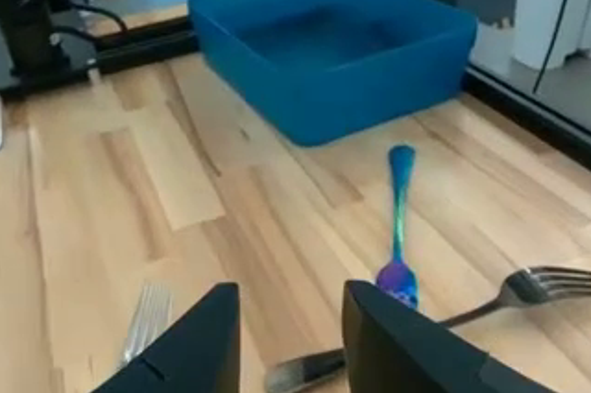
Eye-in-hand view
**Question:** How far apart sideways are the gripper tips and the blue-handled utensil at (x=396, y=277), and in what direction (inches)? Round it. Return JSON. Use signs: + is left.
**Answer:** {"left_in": -3}

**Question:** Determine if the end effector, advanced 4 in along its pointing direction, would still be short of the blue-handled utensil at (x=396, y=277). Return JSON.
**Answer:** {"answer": true}

